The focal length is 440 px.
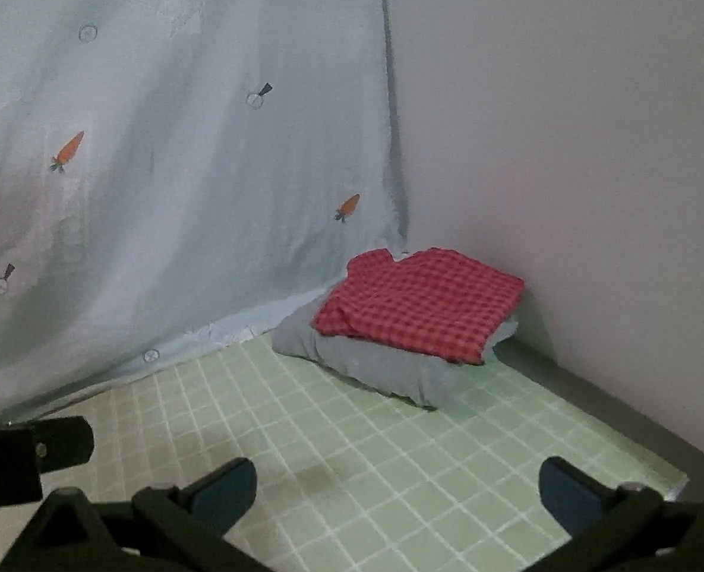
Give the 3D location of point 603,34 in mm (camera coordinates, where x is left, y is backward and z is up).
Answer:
(-261, -373, 292)

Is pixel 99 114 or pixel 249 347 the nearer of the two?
pixel 99 114

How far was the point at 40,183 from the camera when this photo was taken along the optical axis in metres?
0.498

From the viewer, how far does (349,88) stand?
0.710m

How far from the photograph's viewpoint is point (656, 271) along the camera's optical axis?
0.395m

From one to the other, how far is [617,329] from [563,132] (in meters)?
0.245

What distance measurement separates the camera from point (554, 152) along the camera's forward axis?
1.572 ft

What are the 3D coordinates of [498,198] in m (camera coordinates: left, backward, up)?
(-0.197, -0.577, 0.125)

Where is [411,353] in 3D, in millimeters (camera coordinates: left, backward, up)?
(-68, -499, -77)

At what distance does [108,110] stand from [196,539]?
64.0 cm

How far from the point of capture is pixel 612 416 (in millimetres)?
440

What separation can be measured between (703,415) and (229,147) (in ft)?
2.383

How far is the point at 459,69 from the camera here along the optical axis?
1.897 feet

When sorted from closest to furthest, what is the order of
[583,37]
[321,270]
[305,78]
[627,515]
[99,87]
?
1. [627,515]
2. [583,37]
3. [99,87]
4. [305,78]
5. [321,270]

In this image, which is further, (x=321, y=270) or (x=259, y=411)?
(x=321, y=270)

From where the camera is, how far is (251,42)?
2.002ft

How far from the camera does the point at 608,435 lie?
413 mm

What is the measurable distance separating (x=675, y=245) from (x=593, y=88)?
19.7 centimetres

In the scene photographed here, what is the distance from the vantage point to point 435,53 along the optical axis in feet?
1.999

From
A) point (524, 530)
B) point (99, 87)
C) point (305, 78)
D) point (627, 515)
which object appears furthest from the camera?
point (305, 78)

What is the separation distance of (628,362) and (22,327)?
82.7 centimetres

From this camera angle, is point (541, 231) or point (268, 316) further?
point (268, 316)

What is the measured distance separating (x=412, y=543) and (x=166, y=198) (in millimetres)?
551
